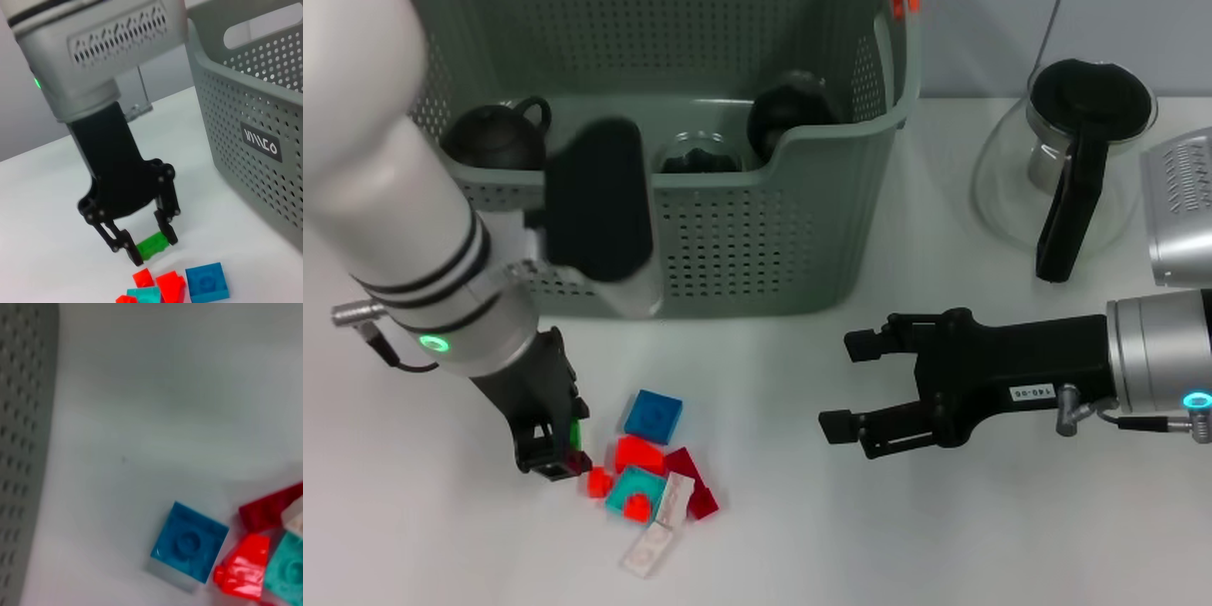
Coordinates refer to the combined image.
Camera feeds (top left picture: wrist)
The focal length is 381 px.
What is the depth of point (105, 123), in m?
0.280
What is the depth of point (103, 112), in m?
0.275
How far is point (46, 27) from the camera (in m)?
0.232
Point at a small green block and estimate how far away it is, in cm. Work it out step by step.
Pixel: (152, 245)
Opposite edges: (140, 253), (165, 237)
Span in pixels = √((165 - 140)² + (253 - 237)²) = 30 px
Physical span ≈ 2.7 cm
Distance = focal length × physical span / span in pixels = 381 × 2.7 / 30 = 34.3 cm
